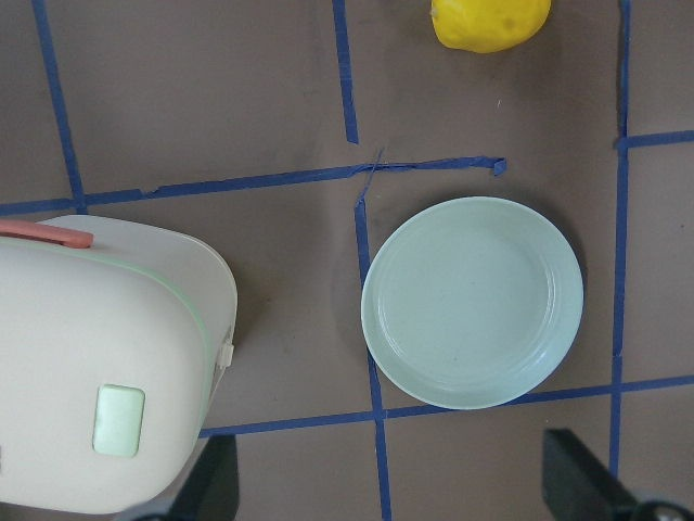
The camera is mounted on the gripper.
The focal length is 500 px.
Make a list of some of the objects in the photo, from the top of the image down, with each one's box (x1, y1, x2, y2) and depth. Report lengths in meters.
1. yellow object: [430, 0, 551, 53], 0.371 m
2. light green plate: [361, 198, 583, 409], 0.468 m
3. white storage case: [0, 216, 236, 513], 0.282 m

